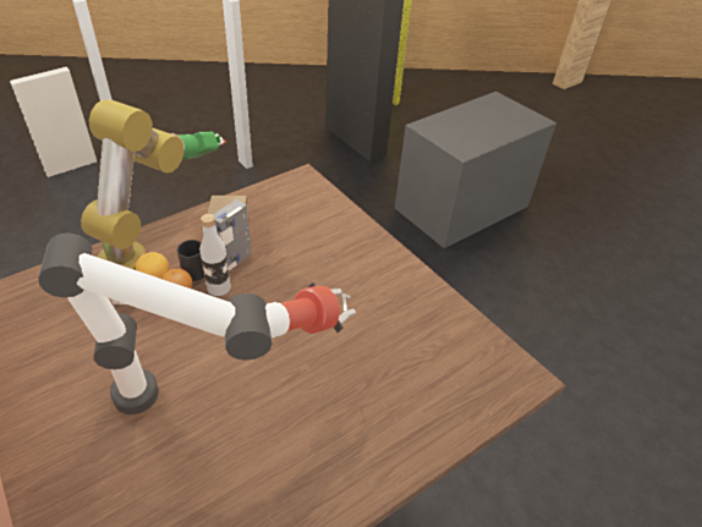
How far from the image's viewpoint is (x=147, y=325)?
4.301 ft

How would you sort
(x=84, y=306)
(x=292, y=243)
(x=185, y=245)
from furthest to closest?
(x=292, y=243) > (x=185, y=245) > (x=84, y=306)

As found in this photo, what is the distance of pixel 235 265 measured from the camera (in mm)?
1471

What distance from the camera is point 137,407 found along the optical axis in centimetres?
112.7

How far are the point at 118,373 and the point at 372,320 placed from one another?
593mm

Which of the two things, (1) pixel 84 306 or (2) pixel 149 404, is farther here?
(2) pixel 149 404

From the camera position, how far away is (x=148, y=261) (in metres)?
1.36

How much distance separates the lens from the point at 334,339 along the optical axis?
4.323 feet

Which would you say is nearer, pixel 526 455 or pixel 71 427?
pixel 71 427

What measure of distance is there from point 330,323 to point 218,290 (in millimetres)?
471

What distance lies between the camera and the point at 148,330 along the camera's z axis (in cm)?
130.1

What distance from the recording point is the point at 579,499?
1935 mm

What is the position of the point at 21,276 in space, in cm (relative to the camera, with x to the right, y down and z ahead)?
(-86.6, 3.6, 139.9)

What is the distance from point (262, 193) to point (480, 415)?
2.973 ft

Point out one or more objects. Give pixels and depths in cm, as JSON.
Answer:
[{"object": "bottle", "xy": [214, 258], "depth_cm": 130.3}, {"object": "box", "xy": [234, 231], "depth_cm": 139.7}]

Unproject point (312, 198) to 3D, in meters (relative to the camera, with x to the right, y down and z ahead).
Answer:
(-0.118, -0.198, 1.697)

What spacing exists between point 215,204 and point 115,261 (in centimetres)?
30.5

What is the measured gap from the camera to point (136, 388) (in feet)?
3.67
